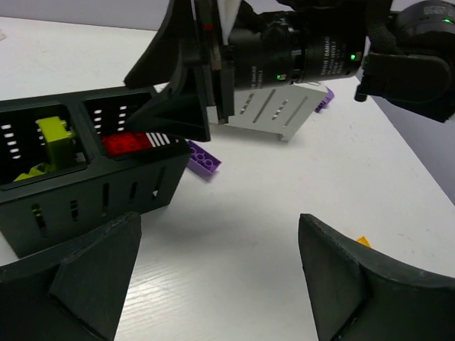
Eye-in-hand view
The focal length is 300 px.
Compared with the black container at (41, 211), the purple brick at (202, 163) sits to the right in the photo.
Pushing the black container at (41, 211) to the purple brick at (202, 163) moves it, in depth from the camera, farther
